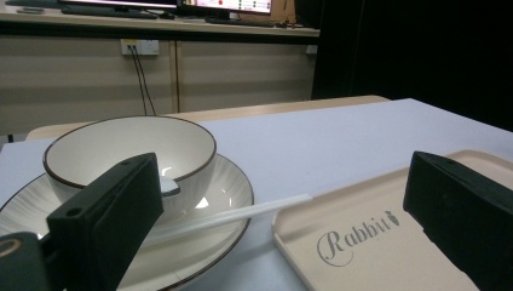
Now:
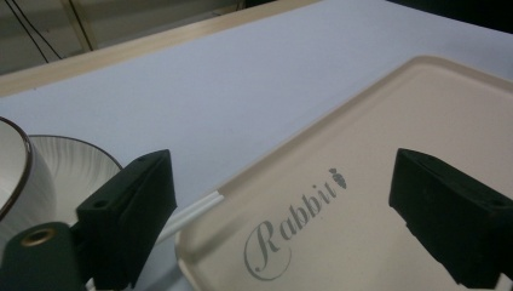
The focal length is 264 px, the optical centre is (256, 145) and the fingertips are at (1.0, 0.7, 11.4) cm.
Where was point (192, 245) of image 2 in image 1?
[281, 231]
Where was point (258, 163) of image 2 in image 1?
[330, 192]
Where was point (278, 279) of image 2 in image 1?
[343, 267]
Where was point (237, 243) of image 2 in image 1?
[312, 239]
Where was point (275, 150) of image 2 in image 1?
[343, 188]
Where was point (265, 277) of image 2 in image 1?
[332, 263]
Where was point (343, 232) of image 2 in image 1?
[394, 252]
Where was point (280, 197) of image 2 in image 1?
[345, 219]
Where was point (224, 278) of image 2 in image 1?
[302, 256]
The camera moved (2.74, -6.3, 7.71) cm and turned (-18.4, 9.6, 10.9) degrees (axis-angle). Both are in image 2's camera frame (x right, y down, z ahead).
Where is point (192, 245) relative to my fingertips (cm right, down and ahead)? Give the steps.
In image 1: (281, 231)
Lens distortion: small
Without the rotation = (281, 231) rotated by (18.4, -9.6, -10.9) degrees = (244, 142)
Disparity in y = 142 - 245 = -103 px
Pixels from centre = 142 - 145 = -3 px
Depth = (focal length * move down - pixels from centre * move ahead) / disparity = (264 * (-6.3) - (-3) * 7.71) / (-103) = (-1663.2 - (-23.13)) / (-103) = -1640.07 / (-103) = 15.9 cm
Right of the camera = (x - centre x) * depth / focal length = (192 - 256) * 15.9 / 264 = -3.9 cm
Down from the camera = (y - centre y) * depth / focal length = (245 - 145) * 15.9 / 264 = 6.0 cm
Offset = (right, down, depth) - fingertips = (-3.9, 6.0, 15.9) - (1.0, 0.7, 11.4) = (-4.9, 5.3, 4.5) cm
Would the fingertips close on that exact spot? no
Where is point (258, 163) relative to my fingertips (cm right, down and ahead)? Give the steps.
In image 1: (330, 192)
Lens distortion: small
Without the rotation = (330, 192) rotated by (18.4, -9.6, -10.9) degrees = (283, 96)
Disparity in y = 96 - 163 = -67 px
Pixels from centre = 96 - 145 = -49 px
Depth = (focal length * move down - pixels from centre * move ahead) / disparity = (264 * (-6.3) - (-49) * 7.71) / (-67) = (-1663.2 - (-377.79)) / (-67) = -1285.41 / (-67) = 19.2 cm
Right of the camera = (x - centre x) * depth / focal length = (258 - 256) * 19.2 / 264 = 0.1 cm
Down from the camera = (y - centre y) * depth / focal length = (163 - 145) * 19.2 / 264 = 1.3 cm
Offset = (right, down, depth) - fingertips = (0.1, 1.3, 19.2) - (1.0, 0.7, 11.4) = (-0.9, 0.6, 7.8) cm
Would the fingertips close on that exact spot? no
